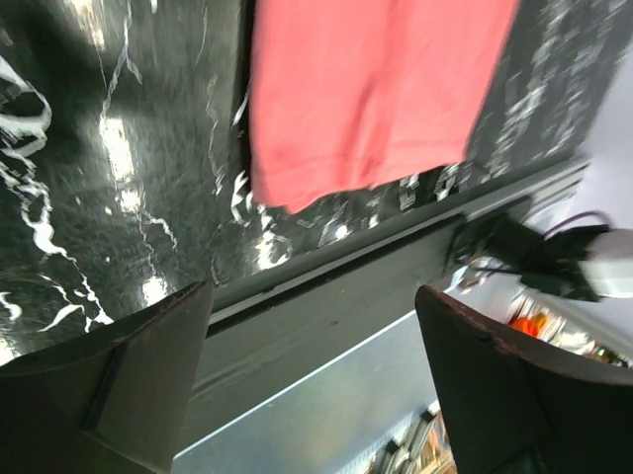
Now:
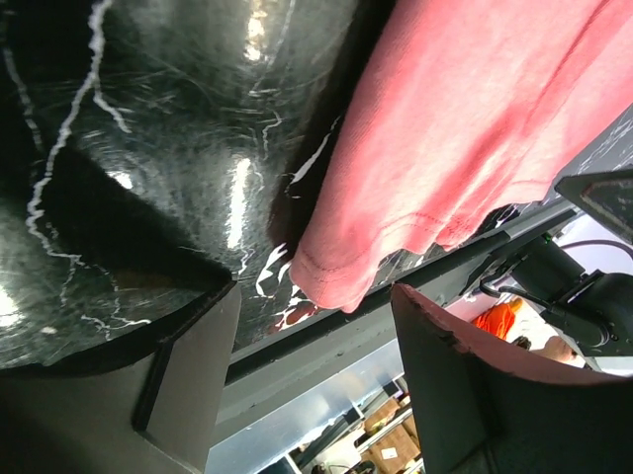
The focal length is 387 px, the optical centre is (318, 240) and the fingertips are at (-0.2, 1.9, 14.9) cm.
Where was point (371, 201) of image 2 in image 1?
[288, 134]
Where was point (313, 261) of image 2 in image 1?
[259, 173]
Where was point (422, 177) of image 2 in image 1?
[323, 123]
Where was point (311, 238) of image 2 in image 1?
[254, 158]
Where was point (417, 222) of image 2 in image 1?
[338, 163]
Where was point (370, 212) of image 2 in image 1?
[290, 143]
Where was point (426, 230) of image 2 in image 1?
[346, 168]
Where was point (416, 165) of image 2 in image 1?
[312, 111]
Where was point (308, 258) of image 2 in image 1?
[257, 172]
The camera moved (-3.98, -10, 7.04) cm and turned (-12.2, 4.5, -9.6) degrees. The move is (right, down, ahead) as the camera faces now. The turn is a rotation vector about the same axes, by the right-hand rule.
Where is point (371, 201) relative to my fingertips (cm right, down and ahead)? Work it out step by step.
Same point in image 1: (288, 134)
Lens distortion: small
With the camera's turn undone = (288, 134) rotated by (12.2, -4.5, 9.6) degrees = (280, 31)
Shift in y = 31 − 201 = -170 px
Pixels from centre = 31 − 240 = -209 px
Depth = (focal length × move down − pixels from centre × move ahead) / shift = (387 × (-10) − (-209) × 7.04) / (-170) = (-3870 − (-1471.36)) / (-170) = -2398.64 / (-170) = 14.1 cm
Right of the camera = (x − centre x) × depth / focal length = (371 − 318) × 14.1 / 387 = 1.9 cm
Down from the camera = (y − centre y) × depth / focal length = (201 − 240) × 14.1 / 387 = -1.4 cm
Offset = (right, down, depth) − fingertips = (1.9, -1.4, 14.1) − (-0.2, 1.9, 14.9) = (2.1, -3.3, -0.8) cm
Between the fingers? no
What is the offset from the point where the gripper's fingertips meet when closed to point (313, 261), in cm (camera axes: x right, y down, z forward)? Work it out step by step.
Same point in image 1: (259, 173)
Lens distortion: small
With the camera's turn undone = (259, 173) rotated by (12.2, -4.5, 9.6) degrees = (243, 69)
Shift in y = 69 − 261 = -192 px
Pixels from centre = 69 − 240 = -171 px
Depth = (focal length × move down − pixels from centre × move ahead) / shift = (387 × (-10) − (-171) × 7.04) / (-192) = (-3870 − (-1203.84)) / (-192) = -2666.16 / (-192) = 13.9 cm
Right of the camera = (x − centre x) × depth / focal length = (313 − 318) × 13.9 / 387 = -0.2 cm
Down from the camera = (y − centre y) × depth / focal length = (261 − 240) × 13.9 / 387 = 0.8 cm
Offset = (right, down, depth) − fingertips = (-0.2, 0.8, 13.9) − (-0.2, 1.9, 14.9) = (0.0, -1.1, -1.0) cm
Between the fingers? maybe
